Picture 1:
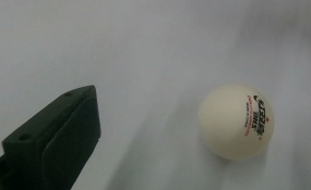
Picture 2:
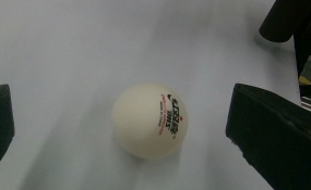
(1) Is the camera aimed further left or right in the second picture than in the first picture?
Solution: right
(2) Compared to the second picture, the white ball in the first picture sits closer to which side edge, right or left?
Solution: right
